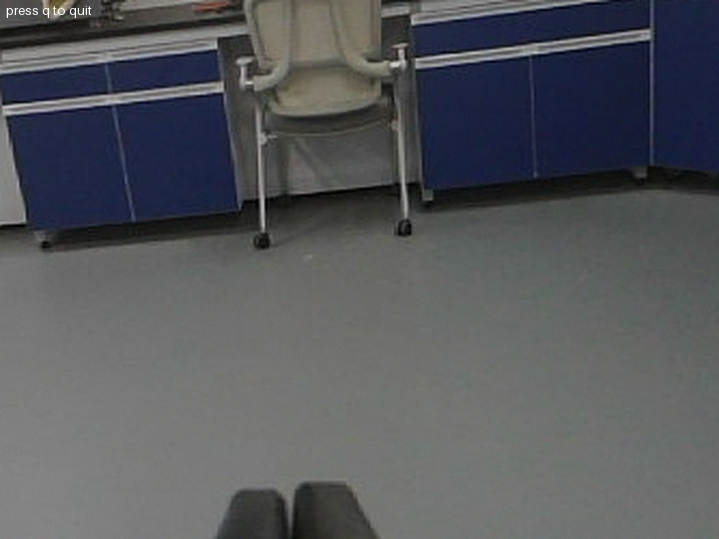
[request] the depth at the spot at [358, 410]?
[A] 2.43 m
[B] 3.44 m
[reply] A
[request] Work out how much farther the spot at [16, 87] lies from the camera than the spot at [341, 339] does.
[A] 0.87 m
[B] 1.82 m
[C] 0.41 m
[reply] A
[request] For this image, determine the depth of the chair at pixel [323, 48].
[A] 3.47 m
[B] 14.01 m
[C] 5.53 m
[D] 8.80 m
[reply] A
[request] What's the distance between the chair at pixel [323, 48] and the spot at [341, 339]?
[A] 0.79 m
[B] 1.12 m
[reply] B
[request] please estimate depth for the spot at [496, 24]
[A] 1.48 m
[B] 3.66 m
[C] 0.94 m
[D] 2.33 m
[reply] B
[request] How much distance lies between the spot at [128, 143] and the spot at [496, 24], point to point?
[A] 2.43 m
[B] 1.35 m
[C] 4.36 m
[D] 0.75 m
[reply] B
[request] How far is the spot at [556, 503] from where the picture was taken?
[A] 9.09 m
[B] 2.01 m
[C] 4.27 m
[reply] B
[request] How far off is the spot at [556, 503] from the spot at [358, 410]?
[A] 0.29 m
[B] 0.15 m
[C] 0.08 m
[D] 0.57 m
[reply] D
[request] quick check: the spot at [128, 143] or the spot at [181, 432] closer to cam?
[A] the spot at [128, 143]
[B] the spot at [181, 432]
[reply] B
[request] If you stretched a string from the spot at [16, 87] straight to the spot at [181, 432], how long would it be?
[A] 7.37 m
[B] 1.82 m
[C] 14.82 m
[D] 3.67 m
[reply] B
